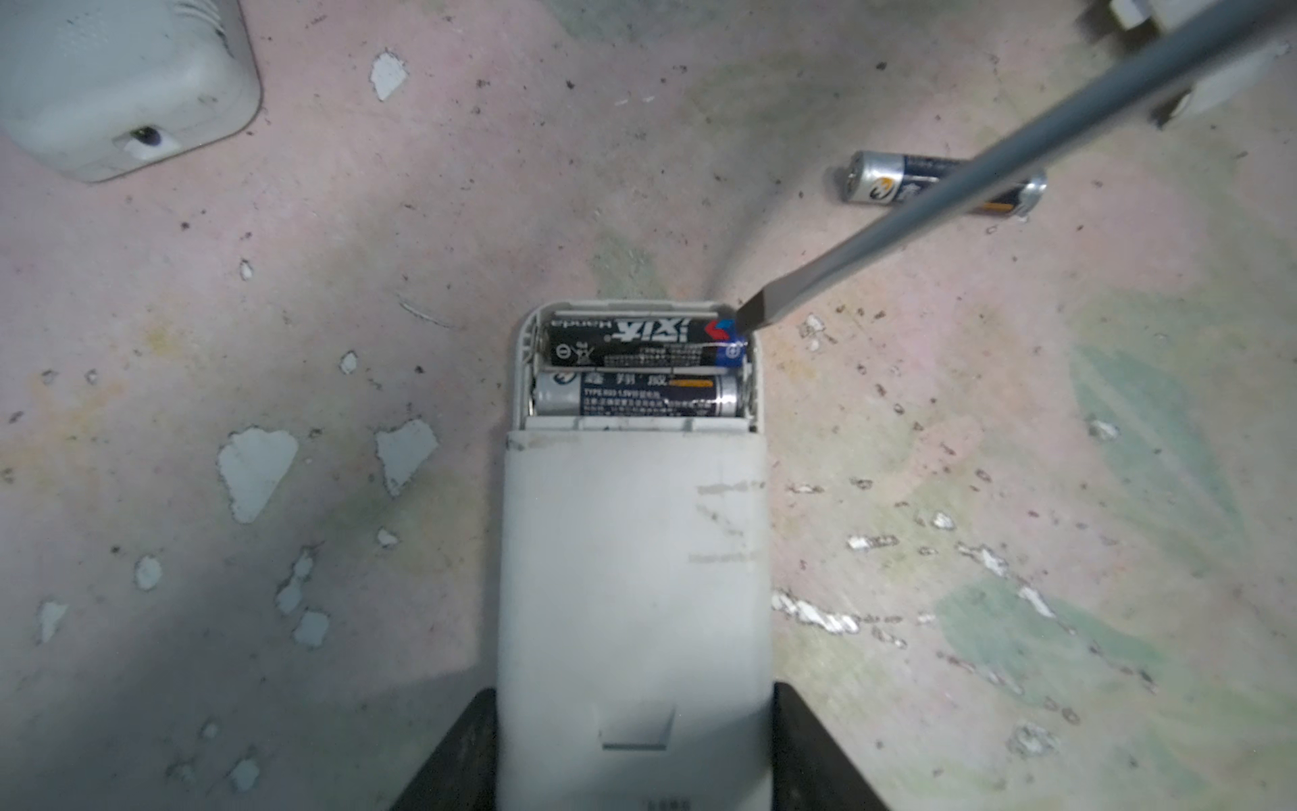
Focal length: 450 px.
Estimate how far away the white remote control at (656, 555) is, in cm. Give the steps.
Actual size ≈ 5.2 cm
Edge pixels: (500, 555), (769, 555)
Size in pixels = 769 - 500 = 269 px
Distance from the camera = focal length * actual size / size in pixels = 450 * 5.2 / 269 = 8.7 cm
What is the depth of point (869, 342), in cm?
10.9
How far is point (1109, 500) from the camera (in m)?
0.104
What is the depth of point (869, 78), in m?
0.118
